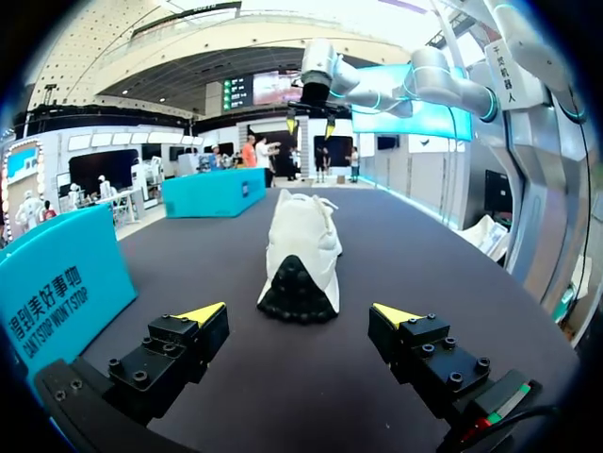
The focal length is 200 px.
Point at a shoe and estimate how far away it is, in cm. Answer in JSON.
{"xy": [300, 293], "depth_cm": 18.0}
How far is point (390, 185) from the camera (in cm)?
515.2
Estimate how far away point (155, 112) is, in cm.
465.0
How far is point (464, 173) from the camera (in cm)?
141.0
